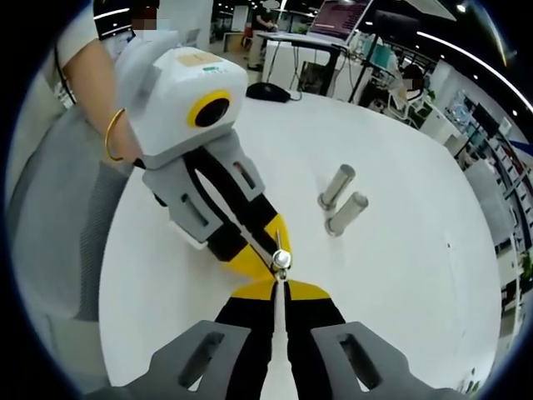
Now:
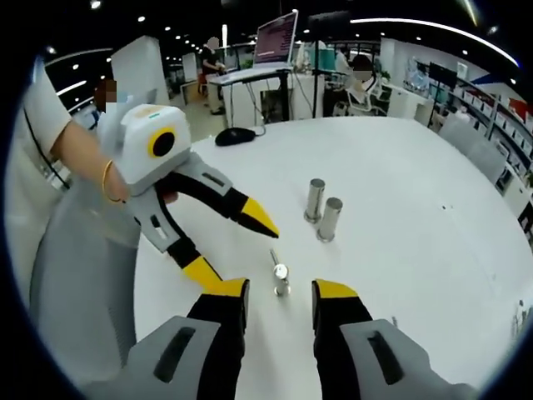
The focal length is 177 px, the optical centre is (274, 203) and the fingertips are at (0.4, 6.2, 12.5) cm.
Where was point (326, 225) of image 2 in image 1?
[340, 218]
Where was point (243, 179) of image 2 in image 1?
[266, 141]
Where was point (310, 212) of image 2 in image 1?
[326, 198]
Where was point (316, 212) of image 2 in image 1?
[333, 200]
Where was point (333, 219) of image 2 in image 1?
[351, 215]
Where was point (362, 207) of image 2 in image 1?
[377, 212]
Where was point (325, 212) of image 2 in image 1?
[345, 204]
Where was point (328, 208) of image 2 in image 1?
[351, 202]
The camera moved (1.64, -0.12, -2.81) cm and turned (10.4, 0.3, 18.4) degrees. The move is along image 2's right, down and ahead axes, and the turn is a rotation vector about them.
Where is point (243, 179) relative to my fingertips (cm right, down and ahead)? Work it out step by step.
Same point in image 1: (266, 141)
Lens distortion: small
Corrected for the turn = (266, 141) rotated by (-10.4, -0.3, -18.4) degrees = (252, 180)
Disparity in x = 252 - 243 = 9 px, too small to triangulate
Depth ≈ 33.4 cm
Right of the camera ≈ -5.9 cm
Down from the camera ≈ -4.7 cm
Offset = (right, down, depth) - fingertips = (-5.9, -4.7, 33.4) - (0.4, 6.2, 12.5) = (-6.3, -10.9, 20.9) cm
Would closing now pinch that exact spot? no
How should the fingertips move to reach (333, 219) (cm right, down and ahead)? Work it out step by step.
Same point in image 1: (351, 215)
Lens distortion: too large to triangulate
Depth ≈ 19.7 cm
Right of the camera ≈ 6.8 cm
Down from the camera ≈ 1.8 cm
Offset = (right, down, depth) - fingertips = (6.8, 1.8, 19.7) - (0.4, 6.2, 12.5) = (6.4, -4.4, 7.2) cm
Would closing now pinch that exact spot? no
